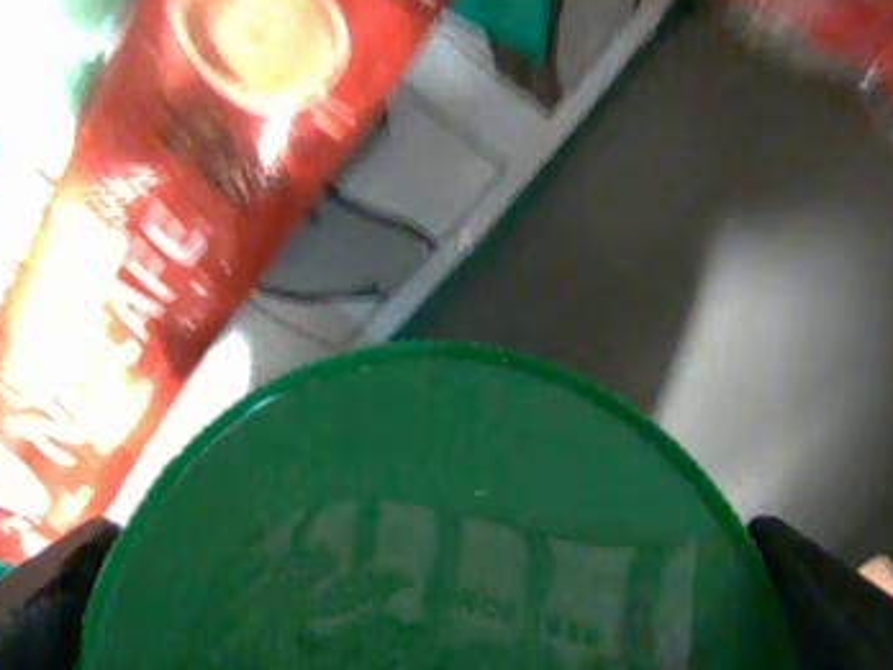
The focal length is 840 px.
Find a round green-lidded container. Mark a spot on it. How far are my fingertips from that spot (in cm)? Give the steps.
Where the fingertips would meet: pixel (409, 566), depth ≈ 9.5 cm
Round green-lidded container: pixel (432, 550), depth ≈ 7.7 cm
Forward = object depth − fingertip depth = 7.7 − 9.5 = -1.8 cm
Right of the fingertips ≈ 0.2 cm
Down from the fingertips ≈ -0.8 cm
Total distance = √(forward² + right² + down²) = √((-1.8)² + 0.2² + (-0.8)²) = 2.0 cm
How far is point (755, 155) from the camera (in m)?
0.122
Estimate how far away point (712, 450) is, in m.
0.146
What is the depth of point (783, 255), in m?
0.130
